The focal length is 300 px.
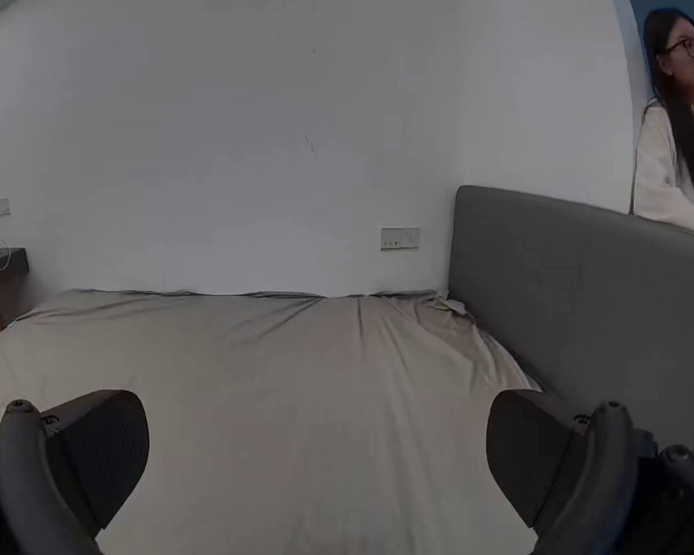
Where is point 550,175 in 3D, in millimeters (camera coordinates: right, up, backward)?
(622, 289, -757)

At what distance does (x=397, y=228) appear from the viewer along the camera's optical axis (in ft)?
4.300

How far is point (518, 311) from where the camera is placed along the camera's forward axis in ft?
2.880

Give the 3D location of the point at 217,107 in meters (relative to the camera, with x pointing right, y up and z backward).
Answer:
(-0.514, 0.684, -1.016)

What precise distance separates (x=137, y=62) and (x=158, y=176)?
1.791 ft

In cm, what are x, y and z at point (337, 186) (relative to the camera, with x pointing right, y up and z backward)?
(-3.6, 37.1, -120.9)

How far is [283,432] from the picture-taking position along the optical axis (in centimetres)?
62.1

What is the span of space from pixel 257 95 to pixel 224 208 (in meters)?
0.490

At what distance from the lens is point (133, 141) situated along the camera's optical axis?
3.255 ft

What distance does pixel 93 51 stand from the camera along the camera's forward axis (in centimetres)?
78.2

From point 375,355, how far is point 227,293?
739 mm

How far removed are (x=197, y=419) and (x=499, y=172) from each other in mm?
1244

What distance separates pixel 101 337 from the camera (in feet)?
2.742

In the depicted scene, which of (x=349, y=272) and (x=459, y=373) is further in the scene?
(x=349, y=272)

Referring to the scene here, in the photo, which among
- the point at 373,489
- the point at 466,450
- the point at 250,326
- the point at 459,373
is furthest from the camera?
the point at 250,326

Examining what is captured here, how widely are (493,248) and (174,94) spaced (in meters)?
1.395

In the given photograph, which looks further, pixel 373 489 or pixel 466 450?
pixel 466 450

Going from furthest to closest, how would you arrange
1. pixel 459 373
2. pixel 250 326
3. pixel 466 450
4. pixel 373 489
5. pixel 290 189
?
1. pixel 290 189
2. pixel 250 326
3. pixel 459 373
4. pixel 466 450
5. pixel 373 489

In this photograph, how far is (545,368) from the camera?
0.732 metres

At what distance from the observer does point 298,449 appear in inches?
22.81

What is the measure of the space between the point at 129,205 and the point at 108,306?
464mm

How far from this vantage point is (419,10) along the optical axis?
3.200ft

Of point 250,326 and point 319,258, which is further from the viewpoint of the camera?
point 319,258
